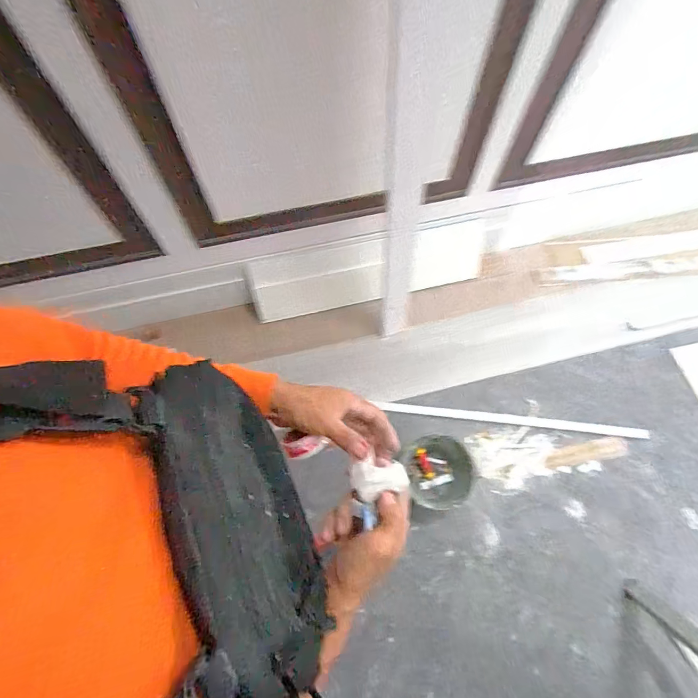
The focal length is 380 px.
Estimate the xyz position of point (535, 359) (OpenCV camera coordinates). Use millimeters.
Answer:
(765, 43, 1560)

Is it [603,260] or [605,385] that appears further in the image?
[603,260]

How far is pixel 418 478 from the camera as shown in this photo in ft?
4.442

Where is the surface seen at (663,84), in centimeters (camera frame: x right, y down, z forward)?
(102.8, -86.4, 124.5)

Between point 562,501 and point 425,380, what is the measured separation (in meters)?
0.636

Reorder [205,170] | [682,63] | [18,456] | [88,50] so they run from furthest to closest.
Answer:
[682,63], [205,170], [88,50], [18,456]

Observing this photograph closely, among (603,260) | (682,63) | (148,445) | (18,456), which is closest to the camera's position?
(18,456)

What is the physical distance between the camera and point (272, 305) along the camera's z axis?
160.0 cm

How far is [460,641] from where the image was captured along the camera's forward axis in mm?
1167

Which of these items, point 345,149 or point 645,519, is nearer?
point 345,149

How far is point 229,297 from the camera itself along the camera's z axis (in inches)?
60.51

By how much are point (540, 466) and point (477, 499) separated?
0.870 feet

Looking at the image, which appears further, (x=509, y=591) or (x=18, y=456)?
(x=509, y=591)

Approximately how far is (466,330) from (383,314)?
0.356 meters

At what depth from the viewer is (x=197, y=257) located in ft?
4.381

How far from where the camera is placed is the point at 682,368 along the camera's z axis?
152.8cm

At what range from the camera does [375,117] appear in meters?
1.001

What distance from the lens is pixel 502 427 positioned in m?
1.445

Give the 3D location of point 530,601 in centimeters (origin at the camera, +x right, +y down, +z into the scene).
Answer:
(58.5, 81.3, 122.9)

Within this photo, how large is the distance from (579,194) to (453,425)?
1.067 meters

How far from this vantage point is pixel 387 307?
1629 millimetres

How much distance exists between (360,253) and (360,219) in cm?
16.0

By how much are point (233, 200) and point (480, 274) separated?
3.532 ft
